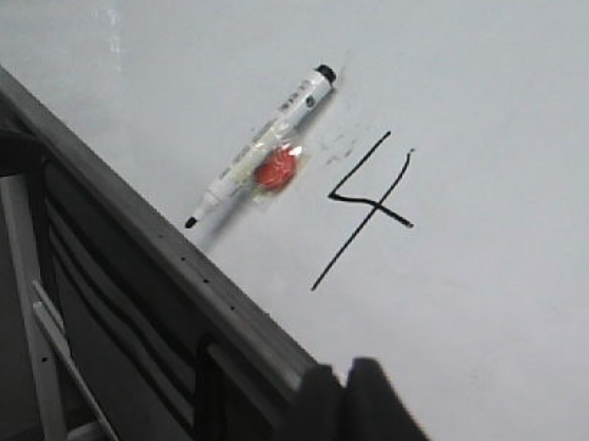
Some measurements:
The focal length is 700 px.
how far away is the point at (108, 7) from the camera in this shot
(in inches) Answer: About 26.5 in from the camera.
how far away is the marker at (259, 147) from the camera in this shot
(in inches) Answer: About 16.6 in from the camera.
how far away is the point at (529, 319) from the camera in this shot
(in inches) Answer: About 11.7 in from the camera.
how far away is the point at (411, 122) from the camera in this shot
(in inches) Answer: About 15.4 in from the camera.
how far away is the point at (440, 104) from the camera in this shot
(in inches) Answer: About 15.2 in from the camera.
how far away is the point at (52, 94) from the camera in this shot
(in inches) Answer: About 25.9 in from the camera.
